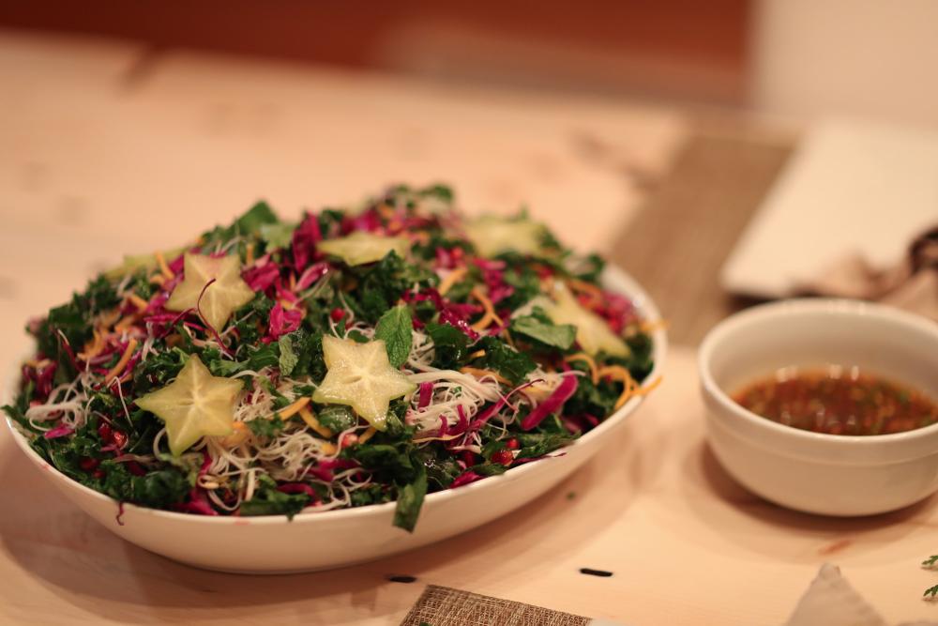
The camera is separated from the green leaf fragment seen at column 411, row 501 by 92.4 centimeters.
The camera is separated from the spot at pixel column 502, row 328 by 103.4 centimeters.
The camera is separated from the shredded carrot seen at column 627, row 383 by 104.9 centimeters.
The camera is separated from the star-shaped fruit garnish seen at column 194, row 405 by 93.5 centimeters.
